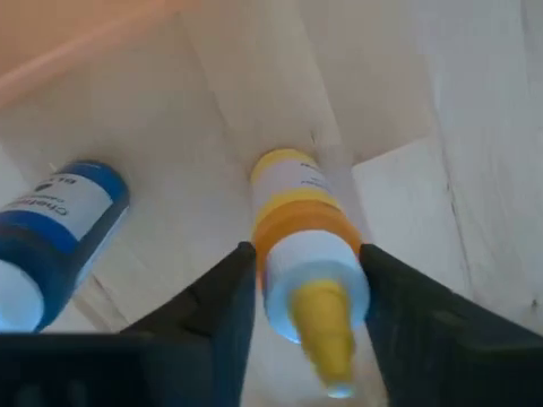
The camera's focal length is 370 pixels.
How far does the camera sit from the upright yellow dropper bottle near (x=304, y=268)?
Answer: around 8.9 centimetres
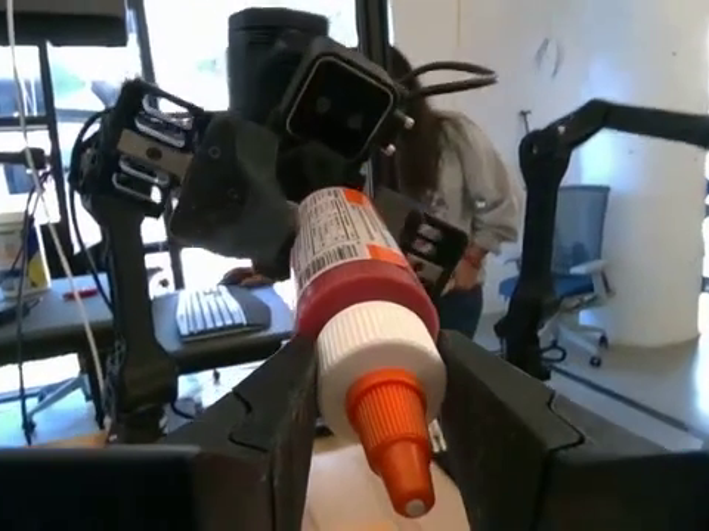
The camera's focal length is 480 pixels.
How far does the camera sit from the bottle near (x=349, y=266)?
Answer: around 10.9 centimetres
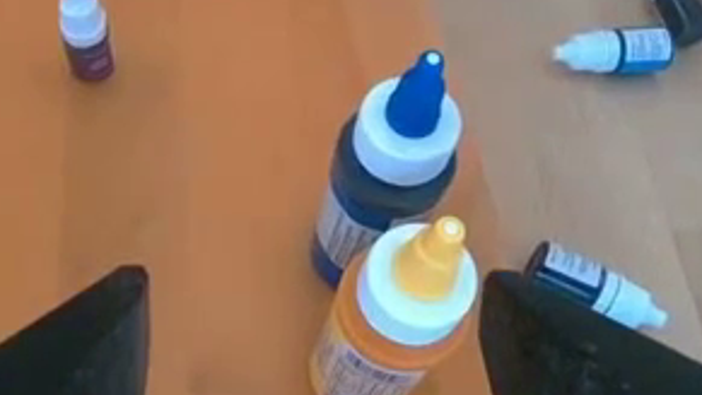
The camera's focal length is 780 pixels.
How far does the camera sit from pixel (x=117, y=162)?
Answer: around 29.9 centimetres
